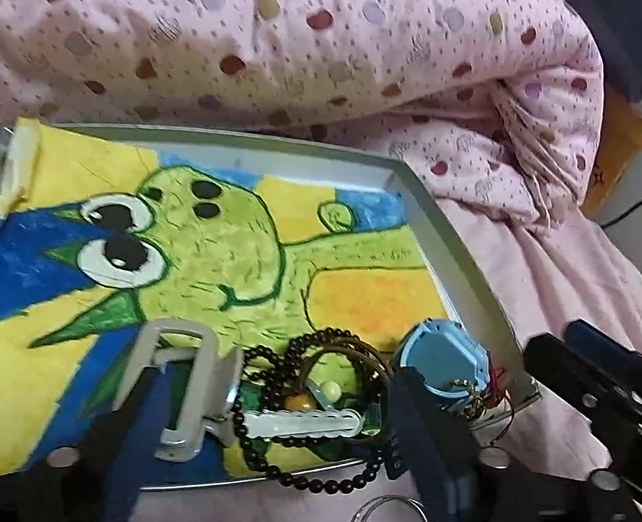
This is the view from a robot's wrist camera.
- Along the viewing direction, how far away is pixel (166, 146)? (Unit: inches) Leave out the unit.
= 11.7
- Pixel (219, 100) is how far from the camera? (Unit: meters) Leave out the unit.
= 0.299
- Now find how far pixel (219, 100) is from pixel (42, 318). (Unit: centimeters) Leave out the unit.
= 20.6
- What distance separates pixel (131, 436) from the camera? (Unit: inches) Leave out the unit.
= 3.2
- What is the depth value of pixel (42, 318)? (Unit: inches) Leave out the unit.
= 7.3
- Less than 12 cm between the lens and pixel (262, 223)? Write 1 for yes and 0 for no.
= 0
